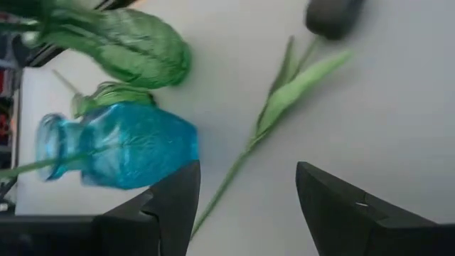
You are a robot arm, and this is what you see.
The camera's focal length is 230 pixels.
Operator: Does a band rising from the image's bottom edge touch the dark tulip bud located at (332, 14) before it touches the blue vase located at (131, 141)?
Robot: no
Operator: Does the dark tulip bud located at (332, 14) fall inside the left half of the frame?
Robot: no
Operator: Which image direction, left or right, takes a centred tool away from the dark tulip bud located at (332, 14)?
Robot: left
